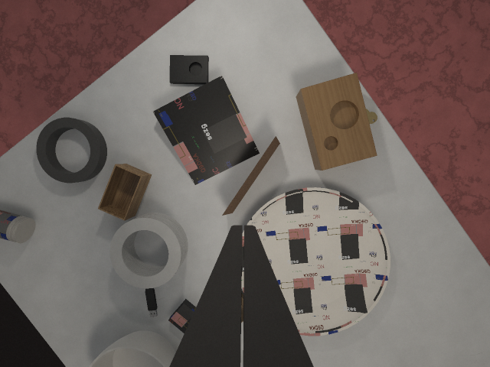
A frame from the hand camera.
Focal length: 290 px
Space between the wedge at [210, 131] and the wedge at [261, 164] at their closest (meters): 0.006
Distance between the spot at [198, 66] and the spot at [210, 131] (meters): 0.110
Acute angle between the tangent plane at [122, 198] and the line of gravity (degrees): 90
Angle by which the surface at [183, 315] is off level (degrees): 0
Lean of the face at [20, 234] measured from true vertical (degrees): 0
